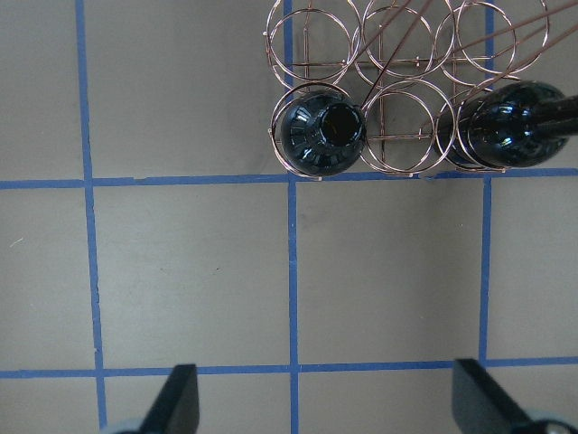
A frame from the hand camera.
What's the camera's distance to the spot at pixel x=240, y=419?
(A) 87.0 centimeters
(B) 53.5 centimeters
(B)
Distance between the spot at pixel x=423, y=165 and the spot at pixel x=484, y=245 please
(A) 12.7 centimeters
(B) 7.0 centimeters
(A)
I'd like the distance from the camera to the spot at pixel x=200, y=214.
(A) 33.1 centimeters
(B) 78.2 centimeters
(C) 50.8 centimeters
(C)
If you stretched a string from the spot at pixel x=200, y=214 straight to the spot at pixel x=200, y=127, how long would it be?
(A) 10.5 centimeters
(B) 20.7 centimeters
(A)
